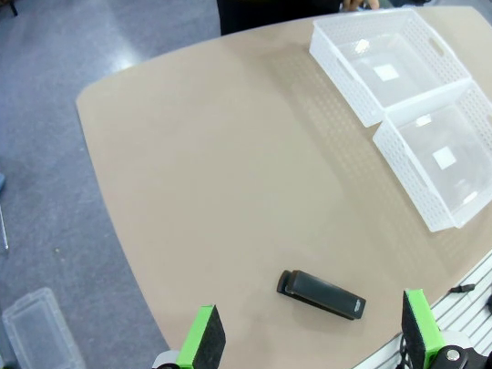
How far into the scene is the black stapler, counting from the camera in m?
0.411
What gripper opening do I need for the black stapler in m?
0.036
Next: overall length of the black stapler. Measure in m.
0.122
